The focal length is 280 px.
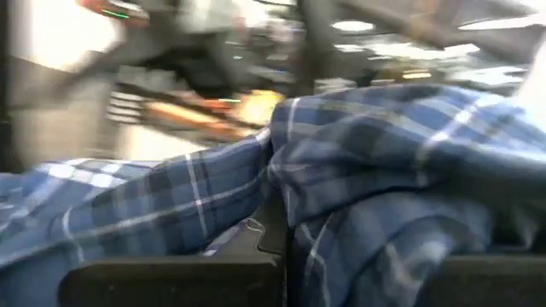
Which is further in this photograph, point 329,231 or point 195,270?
point 329,231

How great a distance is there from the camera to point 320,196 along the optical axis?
74 millimetres

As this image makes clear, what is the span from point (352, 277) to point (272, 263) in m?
0.03

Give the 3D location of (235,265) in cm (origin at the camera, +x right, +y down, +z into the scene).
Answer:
(-0.5, 1.4, 3.4)

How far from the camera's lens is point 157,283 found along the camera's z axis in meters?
0.04

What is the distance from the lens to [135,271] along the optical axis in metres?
0.03

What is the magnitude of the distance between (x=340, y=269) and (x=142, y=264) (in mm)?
42

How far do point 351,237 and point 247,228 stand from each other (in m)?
0.03

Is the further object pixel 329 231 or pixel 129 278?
pixel 329 231

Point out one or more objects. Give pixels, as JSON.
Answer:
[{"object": "plaid shirt", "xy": [286, 192]}]

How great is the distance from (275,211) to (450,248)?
4.3cm

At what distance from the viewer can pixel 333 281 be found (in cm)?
6.2

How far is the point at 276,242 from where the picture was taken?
0.06 m

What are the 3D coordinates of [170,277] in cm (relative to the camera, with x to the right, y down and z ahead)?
(-1.3, 1.6, 3.5)

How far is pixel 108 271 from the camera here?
34 millimetres

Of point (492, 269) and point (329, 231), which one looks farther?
point (329, 231)

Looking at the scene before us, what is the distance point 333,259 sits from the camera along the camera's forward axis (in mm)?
63

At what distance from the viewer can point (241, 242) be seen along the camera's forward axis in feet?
0.20
